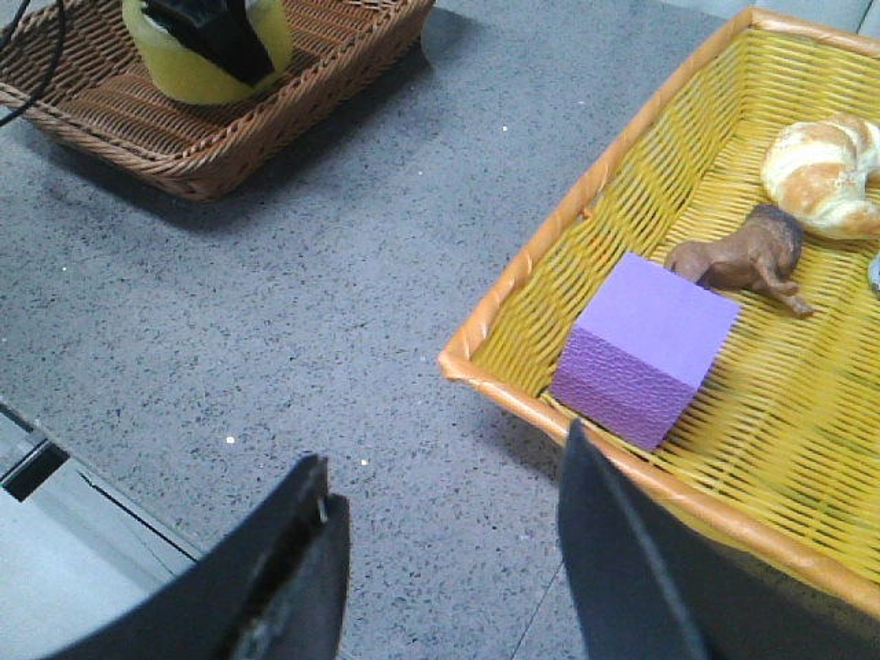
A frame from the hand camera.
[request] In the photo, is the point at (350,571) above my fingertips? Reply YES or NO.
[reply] NO
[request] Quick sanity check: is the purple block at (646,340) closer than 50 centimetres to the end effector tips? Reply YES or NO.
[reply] YES
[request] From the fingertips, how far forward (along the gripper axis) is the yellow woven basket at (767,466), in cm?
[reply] 19.2
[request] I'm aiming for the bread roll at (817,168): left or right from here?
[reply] right
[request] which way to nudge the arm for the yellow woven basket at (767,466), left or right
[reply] right
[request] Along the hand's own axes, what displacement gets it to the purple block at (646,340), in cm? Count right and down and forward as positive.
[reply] [9.1, 4.7, 18.5]
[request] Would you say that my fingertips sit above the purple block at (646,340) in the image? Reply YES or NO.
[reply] NO
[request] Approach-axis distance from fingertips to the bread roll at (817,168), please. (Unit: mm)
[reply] 321
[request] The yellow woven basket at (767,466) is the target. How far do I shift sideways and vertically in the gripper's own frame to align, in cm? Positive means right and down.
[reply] [15.9, 11.8]
